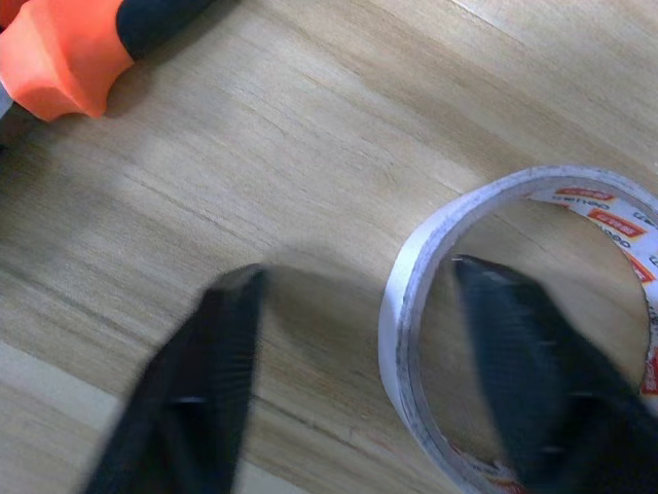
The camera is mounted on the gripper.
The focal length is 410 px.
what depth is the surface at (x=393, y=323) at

9.1 cm

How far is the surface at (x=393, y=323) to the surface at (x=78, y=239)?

8.0 cm

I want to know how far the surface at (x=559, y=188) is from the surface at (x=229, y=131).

8.6 cm

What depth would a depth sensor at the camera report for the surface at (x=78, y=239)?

10.0 cm

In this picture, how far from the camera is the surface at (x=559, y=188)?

10.1 cm

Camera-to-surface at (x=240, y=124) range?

10.6 cm

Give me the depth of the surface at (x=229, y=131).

10.5 cm

